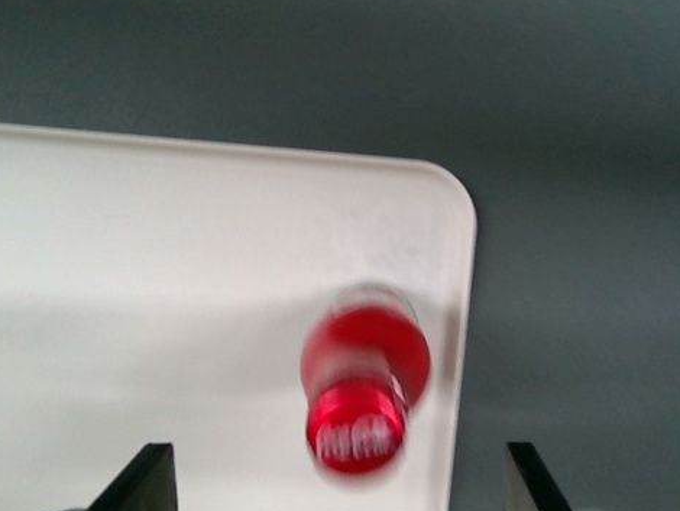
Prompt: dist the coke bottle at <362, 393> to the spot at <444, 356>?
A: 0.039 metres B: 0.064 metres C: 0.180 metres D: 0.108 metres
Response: C: 0.180 metres

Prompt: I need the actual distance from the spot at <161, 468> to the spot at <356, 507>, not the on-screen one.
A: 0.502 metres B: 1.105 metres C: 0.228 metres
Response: C: 0.228 metres

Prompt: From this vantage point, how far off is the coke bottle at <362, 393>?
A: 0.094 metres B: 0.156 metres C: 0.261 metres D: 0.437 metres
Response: B: 0.156 metres

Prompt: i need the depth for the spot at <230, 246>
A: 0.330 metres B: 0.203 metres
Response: A: 0.330 metres

